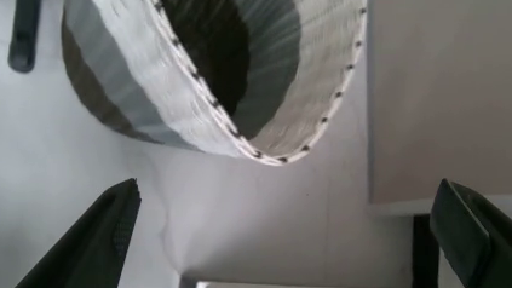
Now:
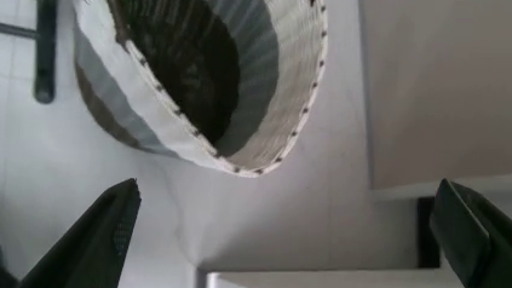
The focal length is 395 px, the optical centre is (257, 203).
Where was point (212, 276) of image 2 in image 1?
[200, 286]
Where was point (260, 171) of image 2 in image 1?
[285, 159]
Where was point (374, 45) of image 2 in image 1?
[381, 53]
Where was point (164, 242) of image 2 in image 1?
[147, 245]
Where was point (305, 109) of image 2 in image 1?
[338, 93]
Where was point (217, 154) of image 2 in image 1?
[237, 132]
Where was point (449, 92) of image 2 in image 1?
[462, 105]
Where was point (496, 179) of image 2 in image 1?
[511, 198]
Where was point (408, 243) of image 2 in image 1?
[403, 264]
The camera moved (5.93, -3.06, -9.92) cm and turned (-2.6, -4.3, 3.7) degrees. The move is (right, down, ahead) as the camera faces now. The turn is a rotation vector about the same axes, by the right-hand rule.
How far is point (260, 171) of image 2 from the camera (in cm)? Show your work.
Match in image 1: (285, 159)
Lens distortion: small
Without the rotation = (285, 159) rotated by (2.6, 4.3, -3.7) degrees = (312, 138)
Parallax in x = 312 - 260 = 52 px
Pixels from centre = 312 - 257 = 55 px
Depth = (focal length × move right - pixels from centre × move ahead) / parallax = (395 × 5.93 - 55 × (-9.92)) / 52 = (2342.35 - (-545.6)) / 52 = 2887.95 / 52 = 55.5 cm
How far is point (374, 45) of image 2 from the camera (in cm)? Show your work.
Match in image 1: (381, 53)
Lens distortion: small
Without the rotation = (381, 53) rotated by (2.6, 4.3, -3.7) degrees = (406, 19)
Parallax in x = 406 - 374 = 32 px
Pixels from centre = 406 - 257 = 149 px
Depth = (focal length × move right - pixels from centre × move ahead) / parallax = (395 × 5.93 - 149 × (-9.92)) / 32 = (2342.35 - (-1478.08)) / 32 = 3820.43 / 32 = 119.4 cm
